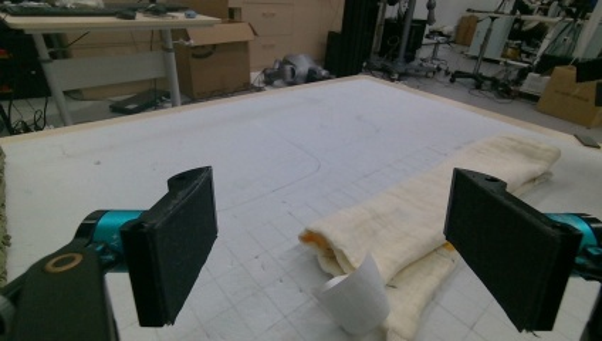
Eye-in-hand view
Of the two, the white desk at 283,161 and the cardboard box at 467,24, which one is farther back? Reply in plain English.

That would be the cardboard box.

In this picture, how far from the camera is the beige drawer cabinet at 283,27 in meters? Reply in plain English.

Looks like 2.996 m.

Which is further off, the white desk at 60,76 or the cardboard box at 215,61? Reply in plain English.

I'd go with the cardboard box.

